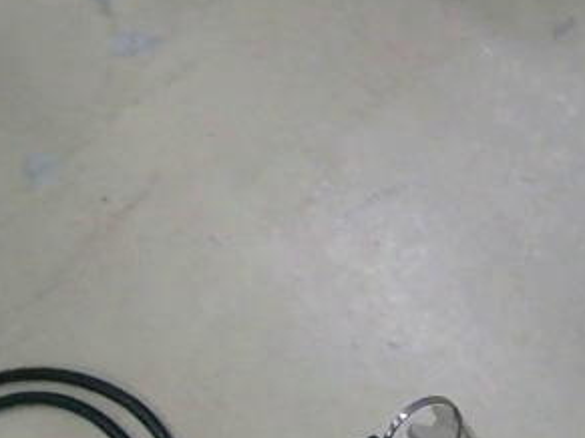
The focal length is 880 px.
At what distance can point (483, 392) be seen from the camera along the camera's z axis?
0.296 m

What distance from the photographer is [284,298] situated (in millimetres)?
337

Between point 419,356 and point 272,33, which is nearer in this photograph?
point 419,356

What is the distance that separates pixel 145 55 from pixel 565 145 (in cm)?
19.2

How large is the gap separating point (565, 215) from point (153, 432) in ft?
0.569

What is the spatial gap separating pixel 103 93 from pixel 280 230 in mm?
114

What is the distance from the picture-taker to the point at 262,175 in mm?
359

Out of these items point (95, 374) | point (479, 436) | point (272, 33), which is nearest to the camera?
point (479, 436)

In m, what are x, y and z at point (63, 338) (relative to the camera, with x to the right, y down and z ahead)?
(-0.093, 0.049, 0.368)

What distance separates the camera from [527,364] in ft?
0.962

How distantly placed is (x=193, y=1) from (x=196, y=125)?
62 millimetres

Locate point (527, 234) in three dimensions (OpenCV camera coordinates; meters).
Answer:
(0.085, 0.005, 0.309)

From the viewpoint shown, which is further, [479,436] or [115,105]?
[115,105]

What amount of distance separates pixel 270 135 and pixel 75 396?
13.1 cm

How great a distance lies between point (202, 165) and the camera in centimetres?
37.1

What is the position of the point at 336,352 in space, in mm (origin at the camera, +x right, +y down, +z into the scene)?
(17, 49, 321)

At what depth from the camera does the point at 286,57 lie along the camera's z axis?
374 mm

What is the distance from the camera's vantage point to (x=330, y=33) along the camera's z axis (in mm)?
370

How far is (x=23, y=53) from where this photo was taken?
430mm

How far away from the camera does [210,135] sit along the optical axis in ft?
1.230

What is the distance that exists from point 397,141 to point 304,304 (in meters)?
0.073

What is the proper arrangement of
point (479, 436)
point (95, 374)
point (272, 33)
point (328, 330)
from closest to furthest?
point (479, 436) < point (328, 330) < point (95, 374) < point (272, 33)
